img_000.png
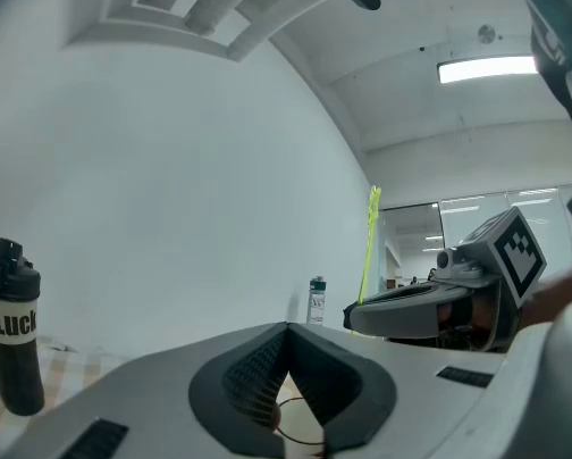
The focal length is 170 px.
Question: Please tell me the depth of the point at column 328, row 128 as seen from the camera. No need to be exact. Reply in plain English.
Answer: The point at column 328, row 128 is at a depth of 130 cm.

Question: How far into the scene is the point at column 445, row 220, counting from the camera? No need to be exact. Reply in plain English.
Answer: From the look of it, the point at column 445, row 220 is 190 cm from the camera.

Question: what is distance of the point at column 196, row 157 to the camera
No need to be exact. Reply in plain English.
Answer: The point at column 196, row 157 has a depth from the camera of 45 cm.

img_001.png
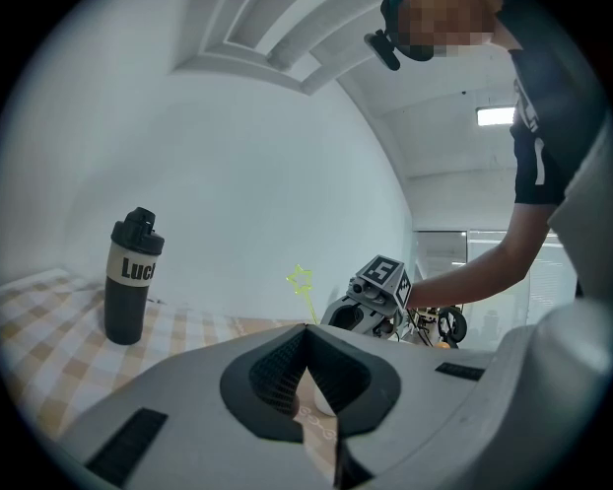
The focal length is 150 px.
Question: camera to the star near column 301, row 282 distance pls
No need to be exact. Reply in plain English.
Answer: The z-distance from the camera to the star near column 301, row 282 is 62 cm.

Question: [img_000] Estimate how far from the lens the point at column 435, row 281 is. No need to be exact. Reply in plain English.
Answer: The range from the camera to the point at column 435, row 281 is 15 cm.

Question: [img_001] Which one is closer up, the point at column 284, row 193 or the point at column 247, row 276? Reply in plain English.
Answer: When the point at column 284, row 193 and the point at column 247, row 276 are compared by distance to the camera, the closer is the point at column 247, row 276.

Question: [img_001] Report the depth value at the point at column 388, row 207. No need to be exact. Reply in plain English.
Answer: Along the camera's viewing axis, the point at column 388, row 207 is 136 cm out.

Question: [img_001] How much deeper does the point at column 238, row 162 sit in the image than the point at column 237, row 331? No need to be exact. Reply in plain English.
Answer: The depth gap between the point at column 237, row 331 and the farther point at column 238, row 162 is 9 cm.

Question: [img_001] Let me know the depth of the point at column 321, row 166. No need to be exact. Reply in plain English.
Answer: In camera coordinates, the point at column 321, row 166 has a depth of 70 cm.

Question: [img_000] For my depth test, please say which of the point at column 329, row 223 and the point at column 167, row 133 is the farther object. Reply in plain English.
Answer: Between the point at column 329, row 223 and the point at column 167, row 133, the object deeper in the scene is the point at column 329, row 223.

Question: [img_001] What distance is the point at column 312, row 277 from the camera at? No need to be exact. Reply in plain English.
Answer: The camera's distance to the point at column 312, row 277 comes out to 67 cm.

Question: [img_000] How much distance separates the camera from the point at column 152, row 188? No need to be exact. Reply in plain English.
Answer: From the lens, the point at column 152, row 188 is about 36 cm away.

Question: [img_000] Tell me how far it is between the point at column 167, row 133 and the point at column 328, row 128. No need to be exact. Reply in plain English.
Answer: The straight-line distance between the point at column 167, row 133 and the point at column 328, row 128 is 127 cm.

